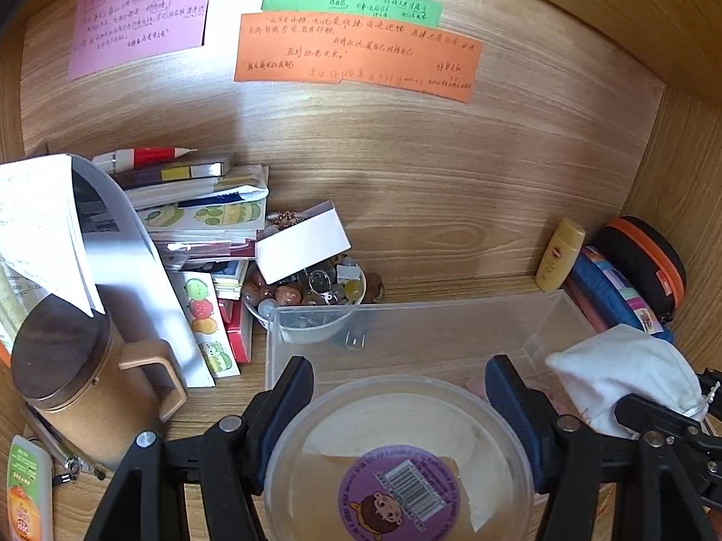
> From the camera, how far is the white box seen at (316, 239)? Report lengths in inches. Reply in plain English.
Looking through the camera, the white box seen at (316, 239) is about 8.8 in away.
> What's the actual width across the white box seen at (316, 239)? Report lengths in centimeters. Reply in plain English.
The width of the white box seen at (316, 239) is 3.2 cm.
